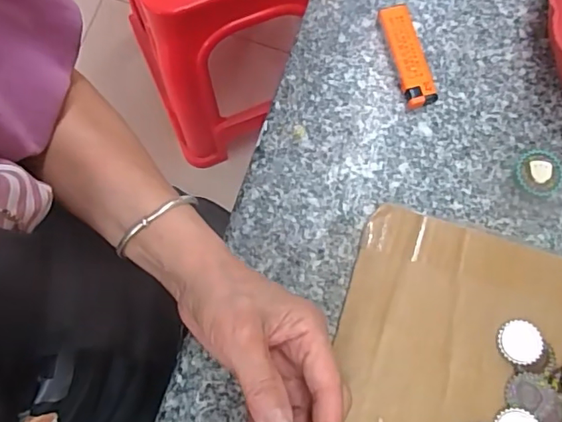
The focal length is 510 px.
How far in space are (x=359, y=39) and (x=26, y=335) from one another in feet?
0.984

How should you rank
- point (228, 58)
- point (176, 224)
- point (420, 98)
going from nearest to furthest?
point (176, 224) → point (420, 98) → point (228, 58)

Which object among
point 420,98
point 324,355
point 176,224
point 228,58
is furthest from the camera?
point 228,58

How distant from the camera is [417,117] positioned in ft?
1.237

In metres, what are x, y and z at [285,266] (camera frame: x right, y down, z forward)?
(0.004, 0.039, 0.359)

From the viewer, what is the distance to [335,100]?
382mm

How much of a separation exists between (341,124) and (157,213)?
0.490ft

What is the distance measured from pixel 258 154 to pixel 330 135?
2.17 inches

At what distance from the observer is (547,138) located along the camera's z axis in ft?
1.221

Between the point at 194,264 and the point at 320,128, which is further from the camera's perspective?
the point at 320,128

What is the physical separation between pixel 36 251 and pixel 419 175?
253 mm

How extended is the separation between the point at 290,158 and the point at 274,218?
0.046 metres

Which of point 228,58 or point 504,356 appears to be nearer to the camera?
point 504,356

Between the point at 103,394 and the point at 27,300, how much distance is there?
14.1 cm

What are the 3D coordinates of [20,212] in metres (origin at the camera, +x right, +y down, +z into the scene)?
(-0.127, 0.000, 0.259)

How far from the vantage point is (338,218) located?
365mm

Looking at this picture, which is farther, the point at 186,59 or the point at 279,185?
the point at 186,59

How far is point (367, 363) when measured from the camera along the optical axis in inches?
13.17

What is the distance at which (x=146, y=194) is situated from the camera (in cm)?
32.7

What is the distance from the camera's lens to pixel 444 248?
1.146 ft

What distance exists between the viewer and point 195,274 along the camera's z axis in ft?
0.993

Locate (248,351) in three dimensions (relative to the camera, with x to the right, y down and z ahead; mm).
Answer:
(-17, 73, 270)

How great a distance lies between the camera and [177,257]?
12.42 inches
